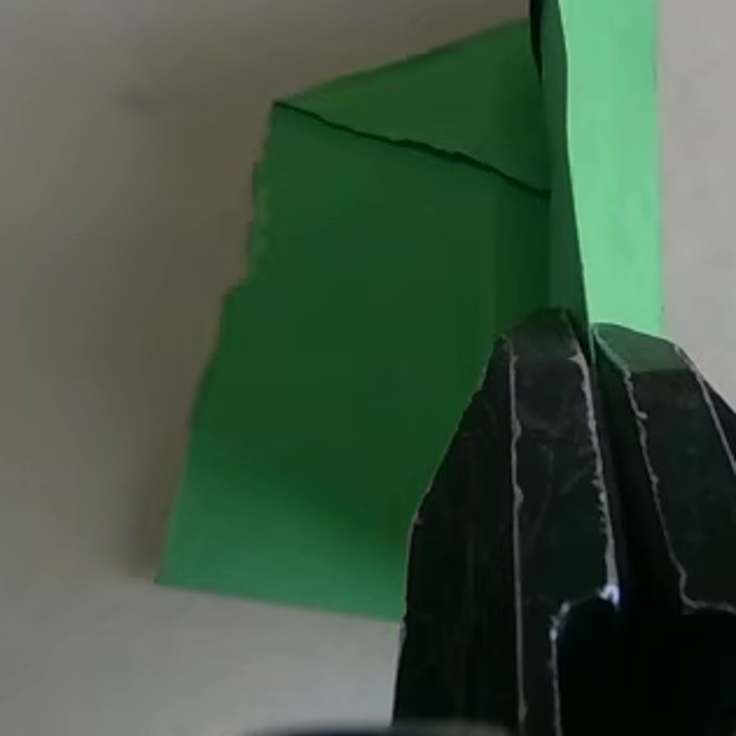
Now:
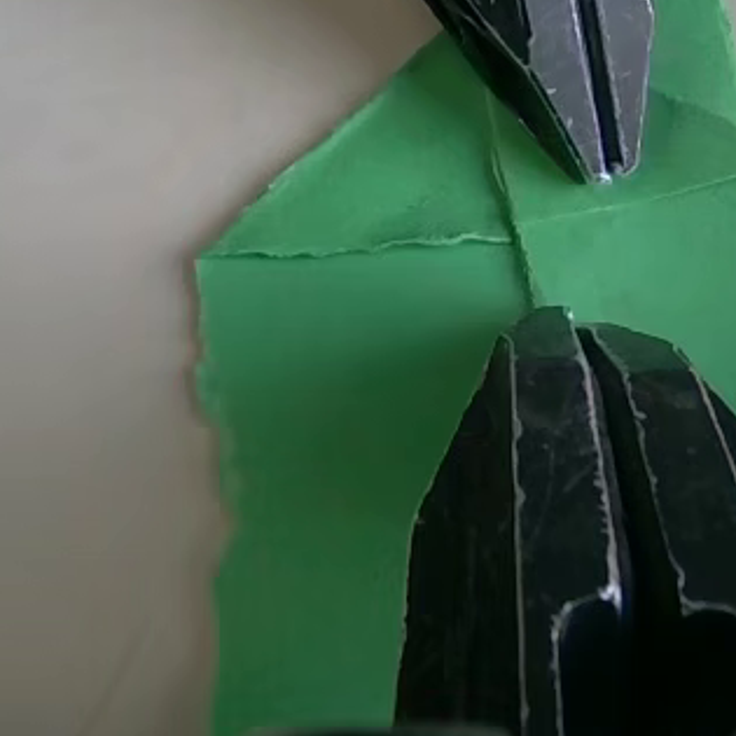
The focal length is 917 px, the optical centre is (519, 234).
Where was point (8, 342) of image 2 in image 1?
out of view
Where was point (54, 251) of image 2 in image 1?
out of view
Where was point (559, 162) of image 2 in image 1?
moved
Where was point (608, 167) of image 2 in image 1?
moved
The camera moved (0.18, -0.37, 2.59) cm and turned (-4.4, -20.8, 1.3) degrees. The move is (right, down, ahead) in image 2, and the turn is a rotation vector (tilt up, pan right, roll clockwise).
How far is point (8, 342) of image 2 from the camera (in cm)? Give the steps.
Match in image 1: out of view, so can't triangulate
Depth by eye ≈ 9.8 cm
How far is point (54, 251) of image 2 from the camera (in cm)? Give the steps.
Match in image 1: out of view, so can't triangulate
Depth by eye ≈ 10.2 cm
